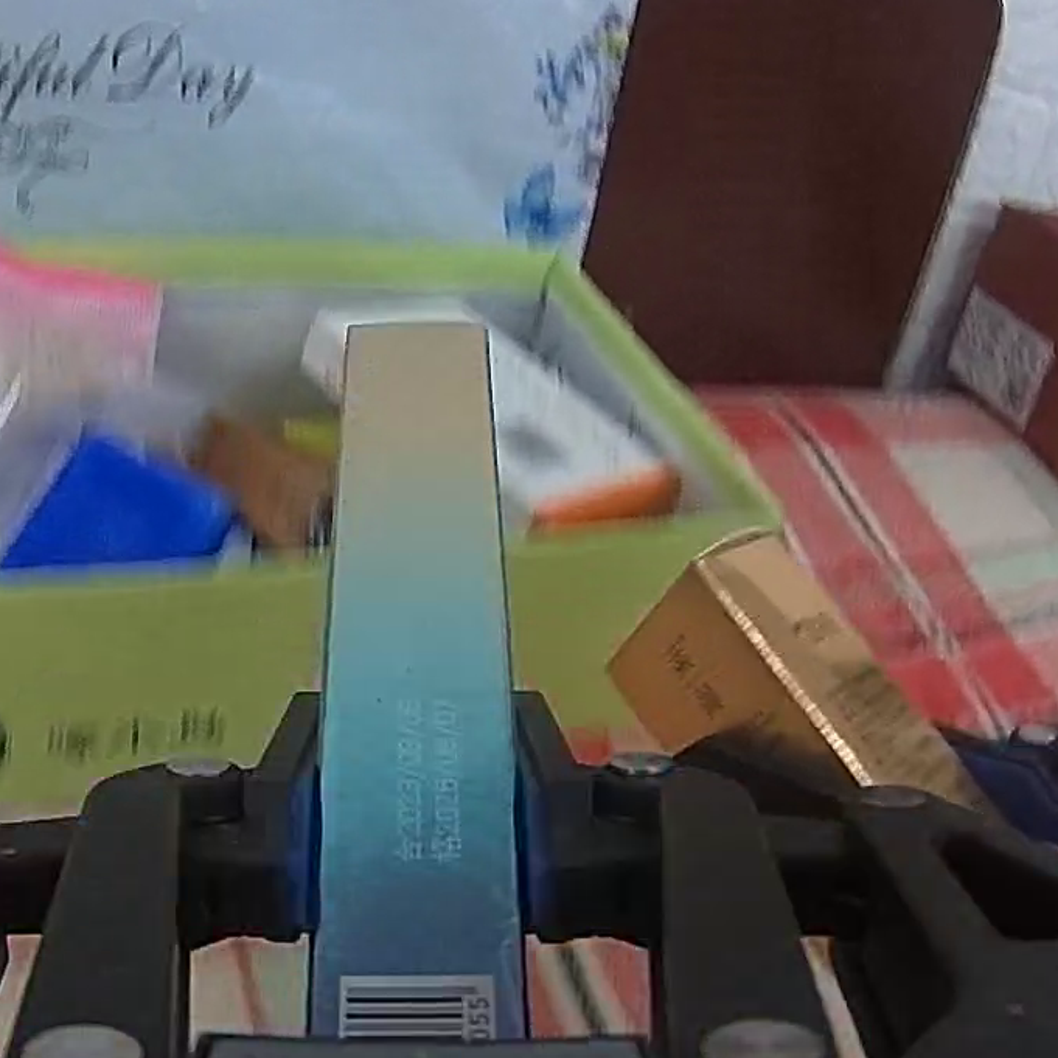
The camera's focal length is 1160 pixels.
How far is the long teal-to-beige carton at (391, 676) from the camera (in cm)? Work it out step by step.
True size ≈ 2.0 cm
Opposite edges: (323, 676), (511, 676)
Size in the image = 511 - 323 = 188 px
Depth = focal length × true size / size in the image = 1160 × 2.0 / 188 = 12.3 cm
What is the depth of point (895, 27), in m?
0.478
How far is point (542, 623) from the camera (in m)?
0.295
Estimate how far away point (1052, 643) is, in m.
0.420
